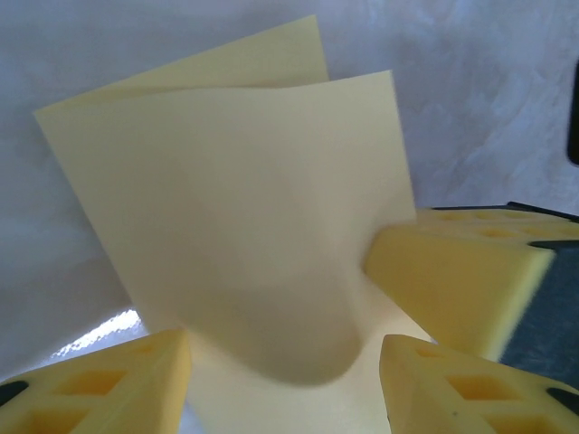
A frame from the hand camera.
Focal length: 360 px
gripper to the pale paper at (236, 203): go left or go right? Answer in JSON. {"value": "left"}
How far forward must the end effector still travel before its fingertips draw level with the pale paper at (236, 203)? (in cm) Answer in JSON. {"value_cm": 1.8}
